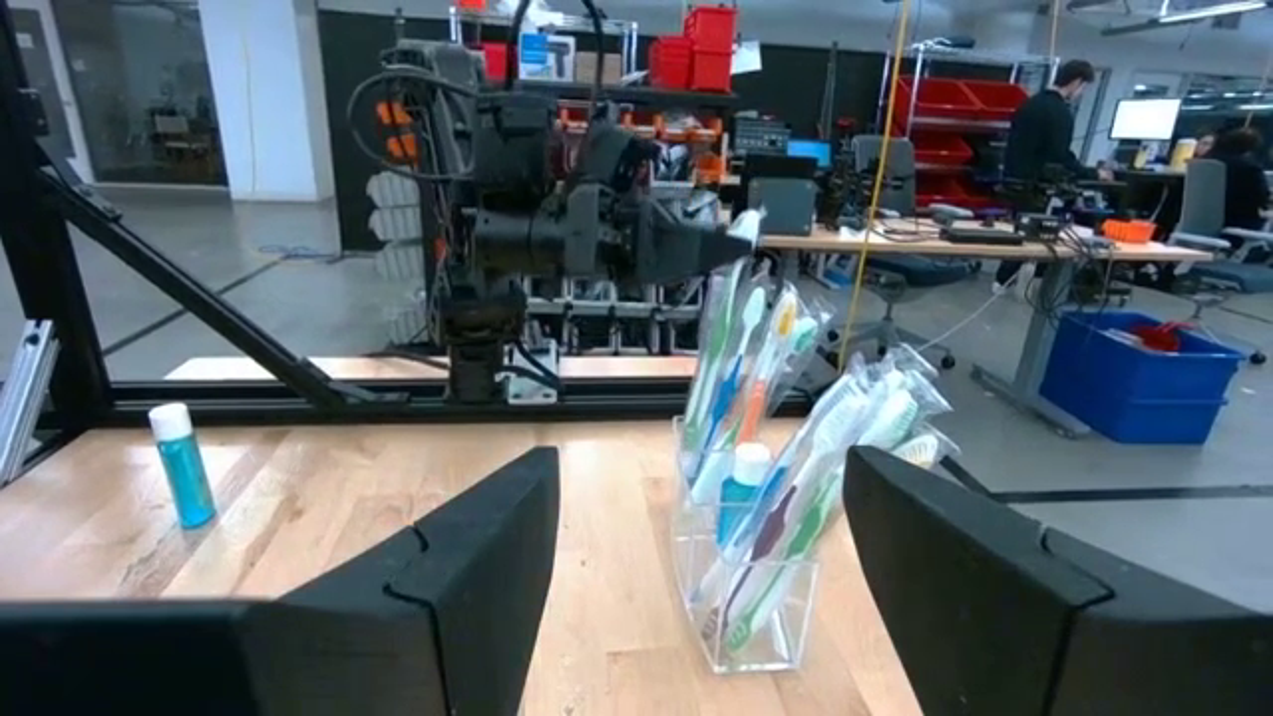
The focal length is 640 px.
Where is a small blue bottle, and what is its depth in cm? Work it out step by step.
Position in the image: (170, 416)
Endpoints: (165, 404), (200, 526)
Size in the image = √((200 − 165)² + (526 − 404)²) = 127 px
Real size ≈ 9.6 cm
Depth = focal length × real size / size in the image = 640 × 9.6 / 127 = 48.4 cm
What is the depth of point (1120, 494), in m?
2.19
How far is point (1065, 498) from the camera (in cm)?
214.2
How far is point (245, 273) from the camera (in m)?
3.71
